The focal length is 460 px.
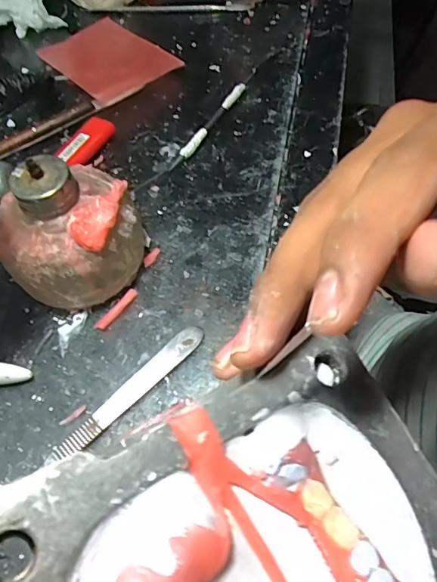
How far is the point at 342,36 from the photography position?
0.375 m

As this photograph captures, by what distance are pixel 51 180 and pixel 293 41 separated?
0.861 feet

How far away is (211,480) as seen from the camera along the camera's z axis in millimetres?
123

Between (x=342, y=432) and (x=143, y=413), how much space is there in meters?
0.114

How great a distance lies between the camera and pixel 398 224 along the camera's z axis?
113mm

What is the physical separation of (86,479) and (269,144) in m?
0.262

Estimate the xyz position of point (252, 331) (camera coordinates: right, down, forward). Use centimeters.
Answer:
(1.0, 1.2, 13.2)

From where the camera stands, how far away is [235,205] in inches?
11.49

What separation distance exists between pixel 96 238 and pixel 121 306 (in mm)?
48

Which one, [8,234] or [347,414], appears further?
[8,234]

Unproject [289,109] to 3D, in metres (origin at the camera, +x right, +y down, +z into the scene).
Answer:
(0.052, -0.133, 0.336)

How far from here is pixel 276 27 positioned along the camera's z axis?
0.389 meters

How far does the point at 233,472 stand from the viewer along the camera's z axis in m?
0.128

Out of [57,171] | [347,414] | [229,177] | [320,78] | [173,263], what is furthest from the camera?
[320,78]

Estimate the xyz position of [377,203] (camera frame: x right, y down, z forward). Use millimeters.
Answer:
(40, -22, 115)

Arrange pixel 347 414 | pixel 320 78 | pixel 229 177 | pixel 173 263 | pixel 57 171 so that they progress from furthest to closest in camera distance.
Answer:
pixel 320 78 → pixel 229 177 → pixel 173 263 → pixel 57 171 → pixel 347 414

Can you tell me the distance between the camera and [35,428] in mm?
227

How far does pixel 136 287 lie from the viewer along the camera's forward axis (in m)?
0.266

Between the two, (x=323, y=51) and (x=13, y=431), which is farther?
(x=323, y=51)

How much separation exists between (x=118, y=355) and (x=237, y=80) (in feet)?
0.778

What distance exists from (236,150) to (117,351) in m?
0.161

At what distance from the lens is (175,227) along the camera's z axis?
0.941 ft

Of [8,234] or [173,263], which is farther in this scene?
[173,263]
